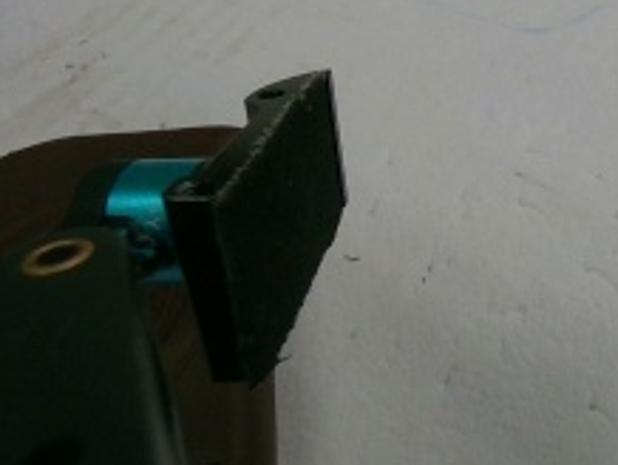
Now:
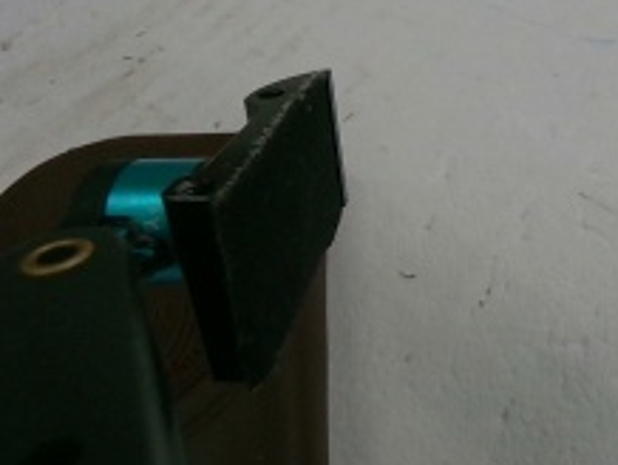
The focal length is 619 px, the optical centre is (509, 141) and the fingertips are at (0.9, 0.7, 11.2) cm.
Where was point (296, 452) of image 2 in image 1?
[243, 423]
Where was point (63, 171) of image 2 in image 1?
[21, 175]
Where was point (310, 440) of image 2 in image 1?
[257, 412]
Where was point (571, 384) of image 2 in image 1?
[509, 349]
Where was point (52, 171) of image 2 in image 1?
[4, 176]
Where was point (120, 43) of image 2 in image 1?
[62, 52]
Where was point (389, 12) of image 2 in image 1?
[331, 11]
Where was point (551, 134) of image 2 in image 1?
[488, 119]
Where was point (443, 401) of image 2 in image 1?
[388, 371]
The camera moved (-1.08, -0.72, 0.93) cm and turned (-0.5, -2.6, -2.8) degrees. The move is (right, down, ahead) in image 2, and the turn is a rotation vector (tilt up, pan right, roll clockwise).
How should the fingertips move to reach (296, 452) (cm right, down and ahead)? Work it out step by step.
Same point in image 1: (243, 423)
Lens distortion: small
Corrected for the turn = (243, 423) rotated by (0.5, 2.6, 2.8) degrees = (264, 399)
Parallax in y = 399 - 452 = -53 px
Pixels from centre = 399 - 141 = 258 px
Depth = (focal length · move down - pixels from centre · move ahead) / parallax = (619 · (-0.72) - 258 · 0.93) / (-53) = (-445.68 - 239.94) / (-53) = -685.62 / (-53) = 12.9 cm
Right of the camera = (x - centre x) · depth / focal length = (296 - 509) · 12.9 / 619 = -4.4 cm
Down from the camera = (y - centre y) · depth / focal length = (452 - 141) · 12.9 / 619 = 6.5 cm
From the fingertips = (right, down, depth) - fingertips = (-4.4, 6.5, 12.9) - (0.9, 0.7, 11.2) = (-5.3, 5.8, 1.7) cm
Between the fingers? no
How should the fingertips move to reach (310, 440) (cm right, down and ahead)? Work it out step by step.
Same point in image 1: (257, 412)
Lens distortion: small
Corrected for the turn = (257, 412) rotated by (0.5, 2.6, 2.8) degrees = (278, 389)
Parallax in y = 389 - 440 = -51 px
Pixels from centre = 389 - 141 = 248 px
Depth = (focal length · move down - pixels from centre · move ahead) / parallax = (619 · (-0.72) - 248 · 0.93) / (-51) = (-445.68 - 230.64) / (-51) = -676.32 / (-51) = 13.3 cm
Right of the camera = (x - centre x) · depth / focal length = (310 - 509) · 13.3 / 619 = -4.3 cm
Down from the camera = (y - centre y) · depth / focal length = (440 - 141) · 13.3 / 619 = 6.4 cm
From the fingertips = (right, down, depth) - fingertips = (-4.3, 6.4, 13.3) - (0.9, 0.7, 11.2) = (-5.2, 5.7, 2.1) cm
Between the fingers? no
